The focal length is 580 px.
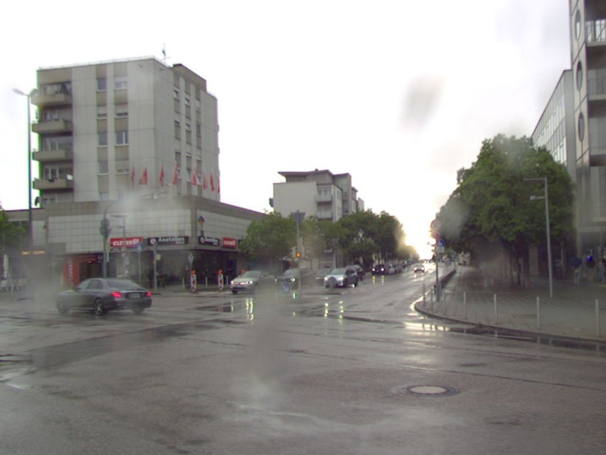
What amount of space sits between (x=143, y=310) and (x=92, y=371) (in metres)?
36.0

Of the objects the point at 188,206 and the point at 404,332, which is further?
the point at 188,206

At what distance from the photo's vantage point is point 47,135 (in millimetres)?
67956

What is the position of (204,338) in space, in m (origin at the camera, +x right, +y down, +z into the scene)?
(-2.47, 2.78, 15.07)

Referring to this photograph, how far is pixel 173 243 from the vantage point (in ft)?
175

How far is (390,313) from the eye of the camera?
946 inches

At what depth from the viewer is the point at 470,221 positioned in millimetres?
36495

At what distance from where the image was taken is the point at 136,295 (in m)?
22.4

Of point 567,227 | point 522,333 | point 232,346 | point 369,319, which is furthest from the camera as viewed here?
point 567,227

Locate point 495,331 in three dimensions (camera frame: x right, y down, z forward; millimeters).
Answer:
(5767, 3008, 16621)

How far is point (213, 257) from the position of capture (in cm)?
6201

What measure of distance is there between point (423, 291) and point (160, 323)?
11.3 metres

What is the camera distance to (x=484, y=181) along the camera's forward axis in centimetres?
3673

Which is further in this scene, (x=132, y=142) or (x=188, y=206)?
(x=132, y=142)

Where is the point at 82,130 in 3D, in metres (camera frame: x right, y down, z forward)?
(-23.66, -10.07, 66.60)

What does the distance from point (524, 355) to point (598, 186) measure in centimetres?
3807

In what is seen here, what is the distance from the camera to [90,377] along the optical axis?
5481cm

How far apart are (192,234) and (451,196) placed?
23.7 meters

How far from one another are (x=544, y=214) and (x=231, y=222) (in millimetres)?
34099

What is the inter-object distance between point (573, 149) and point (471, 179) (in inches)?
512

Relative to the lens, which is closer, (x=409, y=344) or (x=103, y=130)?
(x=409, y=344)

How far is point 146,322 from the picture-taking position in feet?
70.0

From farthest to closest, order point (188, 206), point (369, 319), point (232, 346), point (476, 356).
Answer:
1. point (188, 206)
2. point (369, 319)
3. point (232, 346)
4. point (476, 356)
